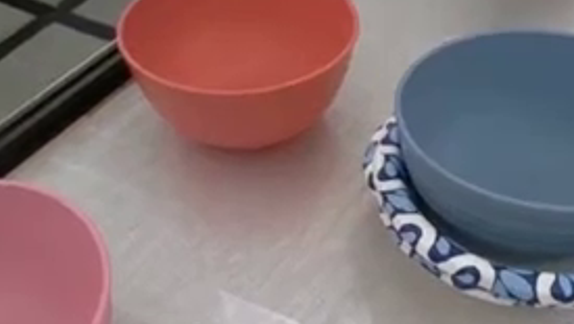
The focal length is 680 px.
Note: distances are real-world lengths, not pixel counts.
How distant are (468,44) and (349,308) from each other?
16.6 cm

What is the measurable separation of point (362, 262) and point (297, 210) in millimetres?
56

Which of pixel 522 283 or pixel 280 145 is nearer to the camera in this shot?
pixel 522 283

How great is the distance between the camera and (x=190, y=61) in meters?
0.489

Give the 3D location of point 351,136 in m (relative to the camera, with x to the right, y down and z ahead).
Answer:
(0.045, -0.016, 0.469)

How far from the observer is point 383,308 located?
0.360m

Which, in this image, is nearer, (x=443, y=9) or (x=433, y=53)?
(x=433, y=53)

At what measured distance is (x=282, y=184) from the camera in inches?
17.04

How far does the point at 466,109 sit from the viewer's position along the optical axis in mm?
410

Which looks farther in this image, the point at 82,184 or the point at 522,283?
the point at 82,184

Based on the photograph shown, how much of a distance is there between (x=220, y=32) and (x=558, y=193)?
0.257 m

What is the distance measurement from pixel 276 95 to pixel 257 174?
0.064 meters

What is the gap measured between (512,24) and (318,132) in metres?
0.222

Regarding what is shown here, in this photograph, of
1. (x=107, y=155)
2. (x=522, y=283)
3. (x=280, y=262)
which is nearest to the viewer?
(x=522, y=283)

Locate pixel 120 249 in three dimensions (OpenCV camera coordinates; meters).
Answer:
(-0.096, 0.051, 0.391)

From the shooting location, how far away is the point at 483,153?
41.1 cm

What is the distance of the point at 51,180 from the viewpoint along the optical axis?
17.09 inches

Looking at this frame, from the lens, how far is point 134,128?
1.551 feet

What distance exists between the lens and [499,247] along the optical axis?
33.1 cm

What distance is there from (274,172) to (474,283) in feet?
0.556

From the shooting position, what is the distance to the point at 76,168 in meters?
0.443

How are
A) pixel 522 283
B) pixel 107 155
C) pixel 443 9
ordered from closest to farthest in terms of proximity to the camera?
pixel 522 283
pixel 107 155
pixel 443 9

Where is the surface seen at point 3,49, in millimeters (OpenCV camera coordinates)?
(-922, -360, 2298)
